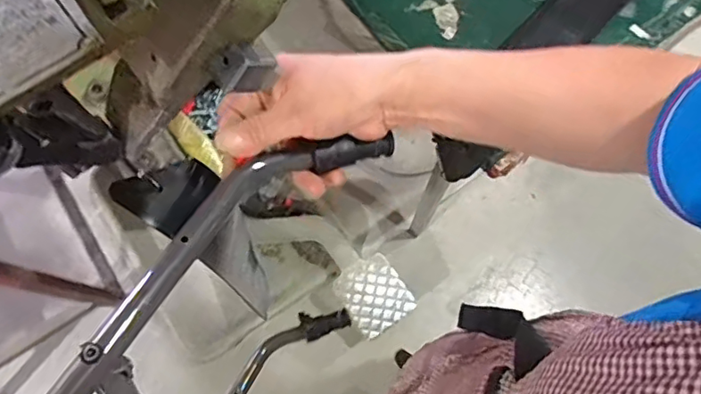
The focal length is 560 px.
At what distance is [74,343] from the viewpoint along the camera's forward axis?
1423 millimetres

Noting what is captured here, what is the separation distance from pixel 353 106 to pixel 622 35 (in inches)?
16.47

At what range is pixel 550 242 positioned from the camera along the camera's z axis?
4.435ft

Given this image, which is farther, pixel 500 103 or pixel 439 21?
pixel 439 21

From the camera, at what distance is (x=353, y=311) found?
48.54 inches

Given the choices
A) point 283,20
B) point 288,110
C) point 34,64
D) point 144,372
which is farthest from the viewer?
point 283,20

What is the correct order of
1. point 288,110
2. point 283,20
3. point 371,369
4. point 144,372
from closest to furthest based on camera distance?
point 288,110 < point 144,372 < point 371,369 < point 283,20

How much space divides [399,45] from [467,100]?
279 mm

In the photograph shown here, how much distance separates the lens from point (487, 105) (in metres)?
0.365

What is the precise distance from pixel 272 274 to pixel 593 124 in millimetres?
1026

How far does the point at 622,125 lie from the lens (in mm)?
346

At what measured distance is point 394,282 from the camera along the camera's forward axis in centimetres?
126.2

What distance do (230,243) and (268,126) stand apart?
3.071ft

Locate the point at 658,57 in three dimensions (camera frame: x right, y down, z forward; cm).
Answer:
(19.1, -8.7, 34.7)

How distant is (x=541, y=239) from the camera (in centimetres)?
135.5

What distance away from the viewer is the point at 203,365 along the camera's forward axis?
1289 millimetres

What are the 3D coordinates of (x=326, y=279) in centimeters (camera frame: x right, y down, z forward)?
(-5.6, 19.5, 132.3)

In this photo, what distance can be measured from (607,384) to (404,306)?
3.384ft

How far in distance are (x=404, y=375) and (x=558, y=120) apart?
473 millimetres

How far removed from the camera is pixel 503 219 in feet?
4.495

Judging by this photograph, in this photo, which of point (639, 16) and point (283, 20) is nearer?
point (639, 16)

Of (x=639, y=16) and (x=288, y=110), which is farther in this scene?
(x=639, y=16)

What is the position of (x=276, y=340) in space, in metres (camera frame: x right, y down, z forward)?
(-0.090, 0.175, 0.683)
